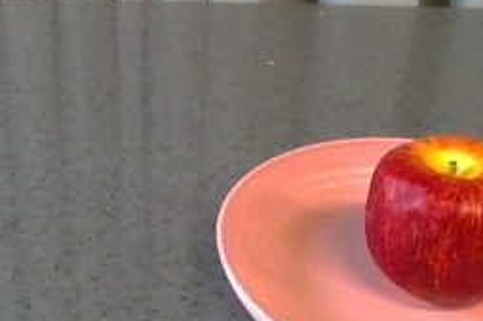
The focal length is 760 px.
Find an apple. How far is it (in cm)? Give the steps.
Pixel: (451, 204)
Edges: (431, 301), (464, 138)
Size in the image = sqrt((464 - 431)^2 + (301 - 138)^2) = 166 px
Actual size ≈ 7.2 cm
Distance = focal length * actual size / size in the image = 760 * 7.2 / 166 = 33.0 cm
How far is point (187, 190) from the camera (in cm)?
43.4
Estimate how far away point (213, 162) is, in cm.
46.5
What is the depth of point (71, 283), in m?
0.359
